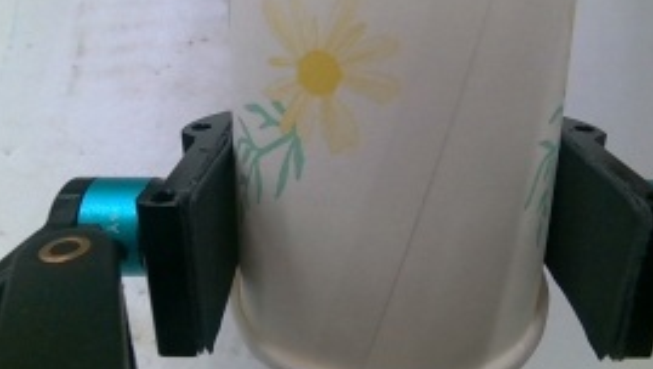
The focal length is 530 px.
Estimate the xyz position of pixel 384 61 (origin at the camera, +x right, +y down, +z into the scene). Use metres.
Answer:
(0.008, -0.017, 0.072)

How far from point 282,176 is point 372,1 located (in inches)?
1.17

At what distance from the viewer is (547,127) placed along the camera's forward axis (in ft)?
0.27

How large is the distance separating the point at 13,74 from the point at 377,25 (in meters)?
0.24

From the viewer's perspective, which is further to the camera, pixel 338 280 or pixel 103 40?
pixel 103 40

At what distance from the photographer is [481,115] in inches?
2.93

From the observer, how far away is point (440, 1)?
0.07 meters

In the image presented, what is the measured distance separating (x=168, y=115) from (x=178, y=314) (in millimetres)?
162

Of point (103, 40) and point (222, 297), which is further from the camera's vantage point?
point (103, 40)

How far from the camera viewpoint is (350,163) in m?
0.08

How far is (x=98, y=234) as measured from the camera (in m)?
0.07

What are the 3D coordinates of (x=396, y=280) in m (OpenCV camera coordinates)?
(0.011, 0.015, 0.082)

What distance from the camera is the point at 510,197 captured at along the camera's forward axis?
8.1 cm

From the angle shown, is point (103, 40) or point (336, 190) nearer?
point (336, 190)

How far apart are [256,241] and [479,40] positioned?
0.159ft

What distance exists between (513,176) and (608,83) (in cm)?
14.6

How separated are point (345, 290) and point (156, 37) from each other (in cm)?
19.4

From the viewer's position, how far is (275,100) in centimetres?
7.8

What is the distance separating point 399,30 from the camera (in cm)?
7.0

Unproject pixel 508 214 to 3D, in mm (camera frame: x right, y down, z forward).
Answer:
(28, 5, 82)

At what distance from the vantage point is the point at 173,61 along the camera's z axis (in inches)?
9.21
